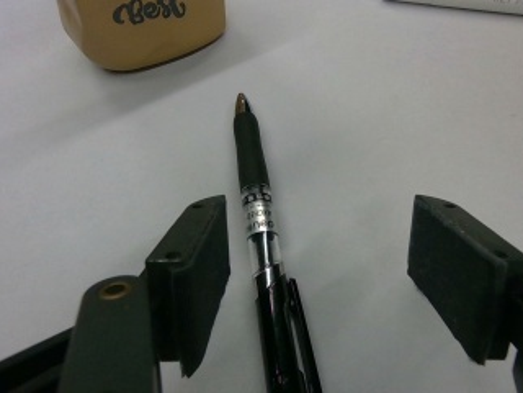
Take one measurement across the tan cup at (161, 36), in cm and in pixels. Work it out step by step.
Physical size ≈ 7.2 cm
Endpoints: (71, 36), (219, 36)
Apparent size = 219 - 71 = 148 px
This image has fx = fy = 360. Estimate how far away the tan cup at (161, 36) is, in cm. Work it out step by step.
Distance = focal length * physical size / apparent size = 360 * 7.2 / 148 = 17.5 cm
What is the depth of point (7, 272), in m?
0.135
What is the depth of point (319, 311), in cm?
12.3
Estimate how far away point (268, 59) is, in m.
0.191
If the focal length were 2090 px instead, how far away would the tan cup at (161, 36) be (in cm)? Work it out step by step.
Distance = focal length * physical size / apparent size = 2090 * 7.2 / 148 = 101.7 cm
